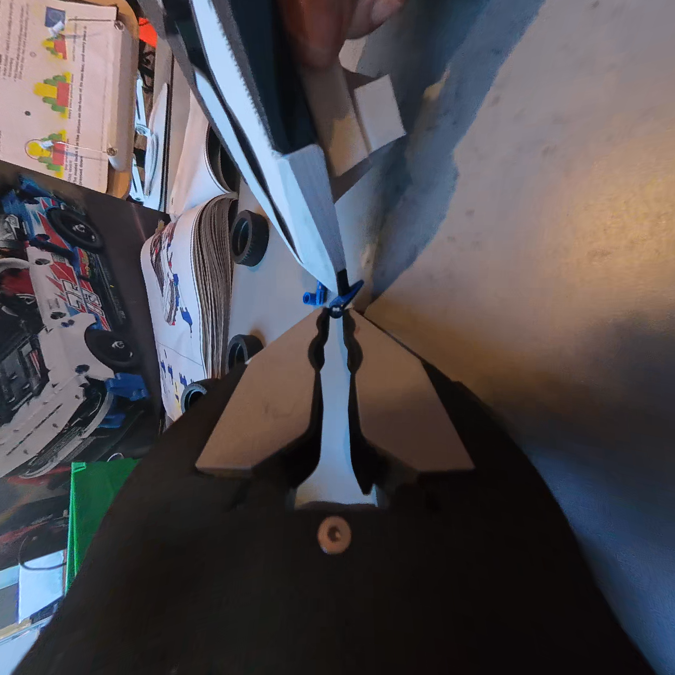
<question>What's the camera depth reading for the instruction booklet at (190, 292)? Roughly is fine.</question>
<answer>Approx. 10 inches.</answer>
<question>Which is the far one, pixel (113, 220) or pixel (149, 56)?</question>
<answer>Pixel (149, 56).</answer>
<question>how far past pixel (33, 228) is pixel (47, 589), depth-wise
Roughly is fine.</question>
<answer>Approx. 130 inches.</answer>
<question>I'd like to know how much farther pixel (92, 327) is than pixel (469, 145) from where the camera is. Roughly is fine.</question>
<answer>Approx. 10 inches.</answer>
